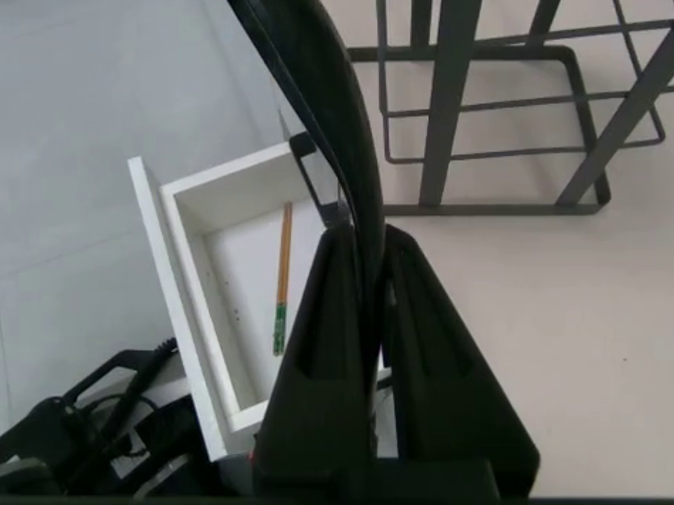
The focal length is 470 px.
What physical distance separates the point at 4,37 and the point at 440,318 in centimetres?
178.7

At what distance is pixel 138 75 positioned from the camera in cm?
127.8

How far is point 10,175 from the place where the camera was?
1226mm

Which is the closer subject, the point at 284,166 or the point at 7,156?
the point at 284,166

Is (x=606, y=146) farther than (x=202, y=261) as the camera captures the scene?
No

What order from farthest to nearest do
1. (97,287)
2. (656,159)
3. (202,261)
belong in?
(97,287), (202,261), (656,159)

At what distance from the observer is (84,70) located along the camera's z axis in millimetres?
1308

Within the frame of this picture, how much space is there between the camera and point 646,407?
0.23 meters

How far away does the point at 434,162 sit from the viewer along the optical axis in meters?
0.23

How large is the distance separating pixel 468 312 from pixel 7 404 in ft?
3.88

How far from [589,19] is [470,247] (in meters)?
0.20

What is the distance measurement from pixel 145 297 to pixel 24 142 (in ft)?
1.98

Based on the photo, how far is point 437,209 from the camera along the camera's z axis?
0.870 ft

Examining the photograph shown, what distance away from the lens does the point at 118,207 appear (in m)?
1.16

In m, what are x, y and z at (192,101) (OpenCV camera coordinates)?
(-0.388, -0.403, 1.228)

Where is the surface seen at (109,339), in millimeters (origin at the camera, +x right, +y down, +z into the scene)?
(-524, 202, 1058)

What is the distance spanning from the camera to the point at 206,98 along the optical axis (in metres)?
1.23
